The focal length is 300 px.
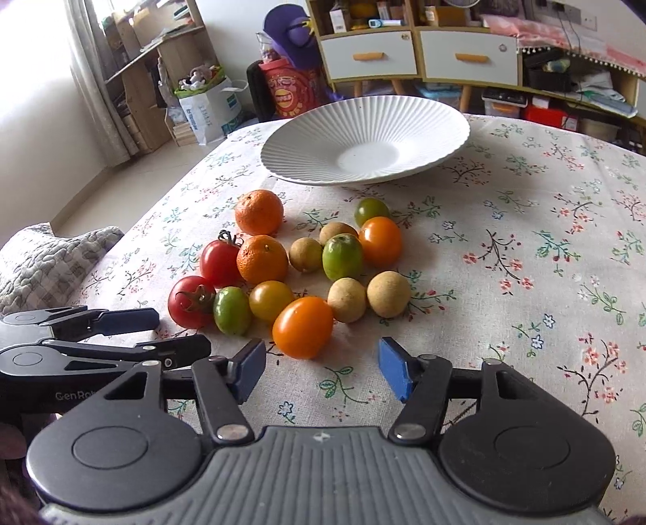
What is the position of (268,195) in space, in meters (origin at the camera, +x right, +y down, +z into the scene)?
(-0.043, -0.065, 0.237)

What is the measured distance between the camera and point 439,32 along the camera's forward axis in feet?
2.330

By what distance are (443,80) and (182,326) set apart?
1133 millimetres

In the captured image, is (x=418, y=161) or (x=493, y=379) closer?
(x=493, y=379)

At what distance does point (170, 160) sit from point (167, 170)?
0.508ft

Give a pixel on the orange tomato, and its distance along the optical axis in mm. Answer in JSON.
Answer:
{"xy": [303, 327], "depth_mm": 156}

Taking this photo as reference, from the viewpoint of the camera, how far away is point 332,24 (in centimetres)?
85.3

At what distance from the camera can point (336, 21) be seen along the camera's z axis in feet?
2.734

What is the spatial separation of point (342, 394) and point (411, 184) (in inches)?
7.37

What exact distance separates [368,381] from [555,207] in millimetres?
212

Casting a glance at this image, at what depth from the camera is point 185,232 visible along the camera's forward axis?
11.71 inches

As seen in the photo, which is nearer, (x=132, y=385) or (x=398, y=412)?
(x=132, y=385)

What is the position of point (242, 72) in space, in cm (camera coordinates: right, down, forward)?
(-43.5, -112.4, 136.0)

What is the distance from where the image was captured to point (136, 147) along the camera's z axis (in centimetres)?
173.3

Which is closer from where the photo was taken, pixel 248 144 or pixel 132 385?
pixel 132 385

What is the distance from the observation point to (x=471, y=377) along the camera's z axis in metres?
0.081

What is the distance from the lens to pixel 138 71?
1415 millimetres

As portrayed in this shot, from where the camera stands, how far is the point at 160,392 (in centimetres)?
6.8
